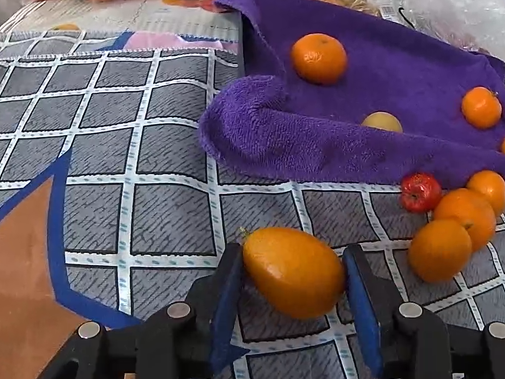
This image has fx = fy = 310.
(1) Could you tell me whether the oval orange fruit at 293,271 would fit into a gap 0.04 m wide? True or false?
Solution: true
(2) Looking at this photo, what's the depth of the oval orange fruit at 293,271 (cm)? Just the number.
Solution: 10.1
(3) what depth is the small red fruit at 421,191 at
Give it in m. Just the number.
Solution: 0.159
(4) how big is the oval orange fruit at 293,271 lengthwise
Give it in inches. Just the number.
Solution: 1.6
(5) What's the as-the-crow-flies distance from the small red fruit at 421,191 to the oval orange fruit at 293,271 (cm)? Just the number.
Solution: 9.5
